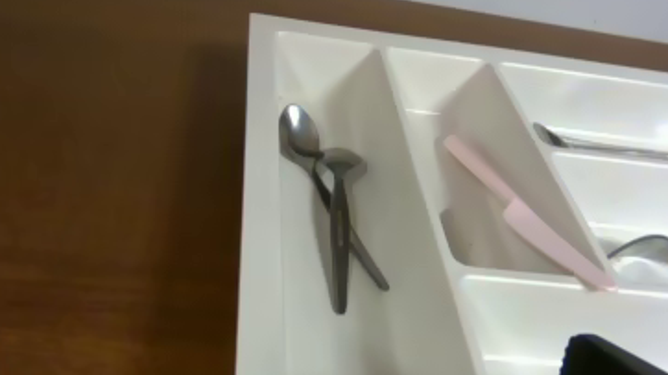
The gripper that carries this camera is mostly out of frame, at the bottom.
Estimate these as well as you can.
- Distance from the jaw tips to the spoon at (654, 248) along the approach axis? Roughly is fine.
- 22 centimetres
- What left-right shift would put the TCP in line with the spoon at (654, 248)? Roughly is fine.
- Right 22 centimetres
- Sideways distance, fingertips to the metal utensil at (298, 128)? Roughly is fine.
- Right 1 centimetre
- Robot, how far forward along the approach axis is the metal utensil at (298, 128) from your fingertips? Roughly is fine.
- 29 centimetres
